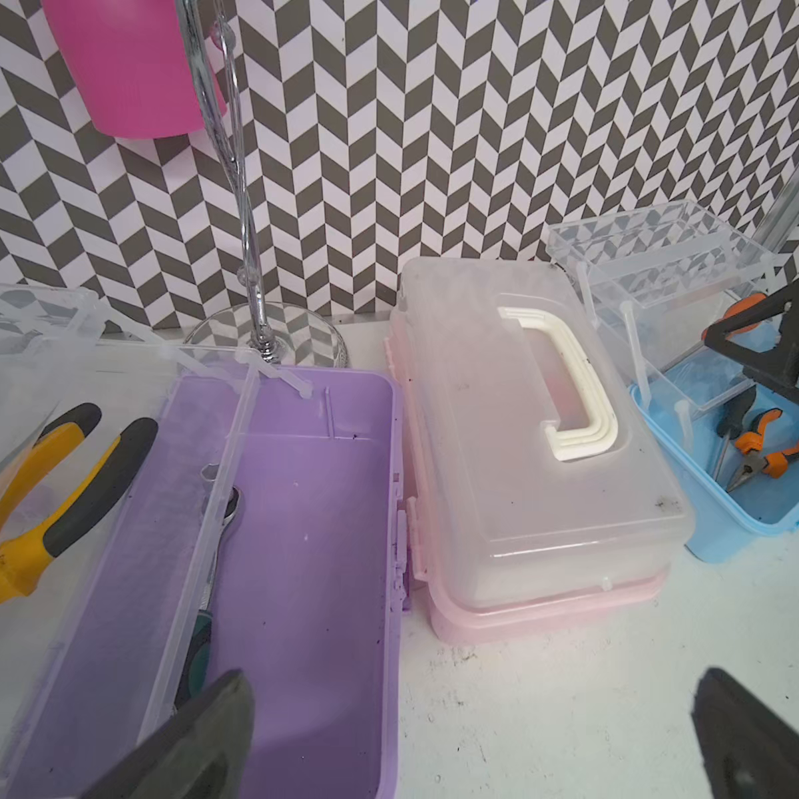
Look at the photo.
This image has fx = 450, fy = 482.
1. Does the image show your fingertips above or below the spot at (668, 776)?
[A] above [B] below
[A]
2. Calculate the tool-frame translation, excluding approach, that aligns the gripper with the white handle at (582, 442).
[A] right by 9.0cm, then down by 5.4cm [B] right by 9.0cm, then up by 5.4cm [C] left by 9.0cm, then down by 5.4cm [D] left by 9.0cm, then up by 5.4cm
[A]
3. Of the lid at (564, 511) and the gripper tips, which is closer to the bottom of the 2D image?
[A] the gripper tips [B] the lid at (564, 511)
[A]
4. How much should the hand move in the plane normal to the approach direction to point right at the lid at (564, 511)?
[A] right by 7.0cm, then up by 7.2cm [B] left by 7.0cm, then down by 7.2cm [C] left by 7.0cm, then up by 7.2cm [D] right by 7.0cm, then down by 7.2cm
[D]
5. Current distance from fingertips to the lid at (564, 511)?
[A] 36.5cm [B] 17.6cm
[B]
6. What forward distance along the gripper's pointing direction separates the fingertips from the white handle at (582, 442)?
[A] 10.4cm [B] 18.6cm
[B]
